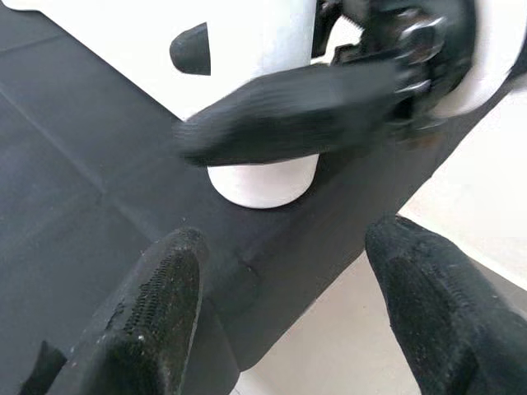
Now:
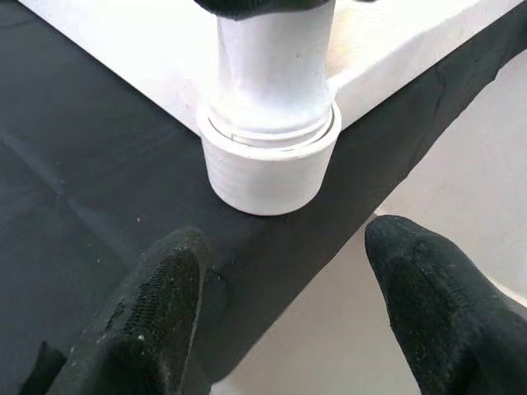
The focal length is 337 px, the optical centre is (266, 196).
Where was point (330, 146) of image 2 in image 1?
moved
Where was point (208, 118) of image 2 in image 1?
hidden
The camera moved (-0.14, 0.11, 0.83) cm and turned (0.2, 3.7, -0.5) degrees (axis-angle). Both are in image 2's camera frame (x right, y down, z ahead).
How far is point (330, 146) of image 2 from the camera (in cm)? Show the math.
Same point in image 1: it moved, so can't triangulate
Depth: about 13.8 cm
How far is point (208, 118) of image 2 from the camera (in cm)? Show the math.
Same point in image 1: hidden, so can't triangulate
Depth: about 13.9 cm
